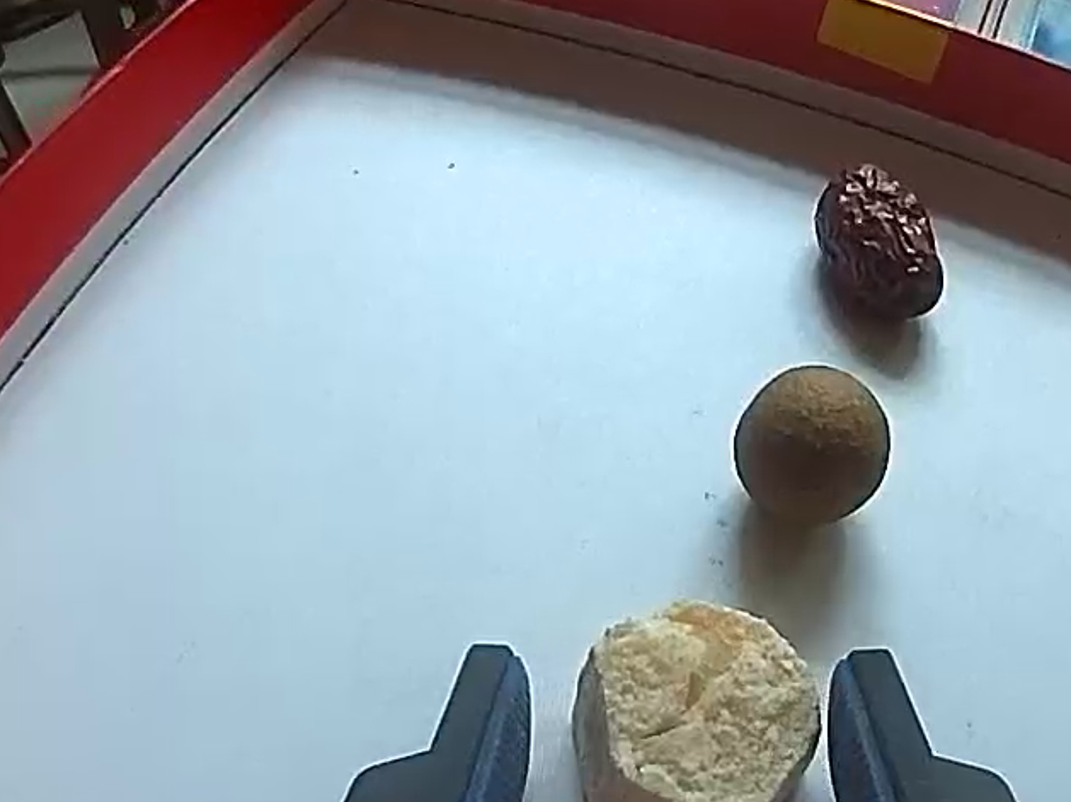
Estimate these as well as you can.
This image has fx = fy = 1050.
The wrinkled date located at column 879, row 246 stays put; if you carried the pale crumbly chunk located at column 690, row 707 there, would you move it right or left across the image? right
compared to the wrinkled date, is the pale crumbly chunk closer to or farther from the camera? closer
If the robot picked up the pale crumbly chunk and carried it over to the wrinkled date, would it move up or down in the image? up
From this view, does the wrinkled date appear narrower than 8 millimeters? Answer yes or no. no
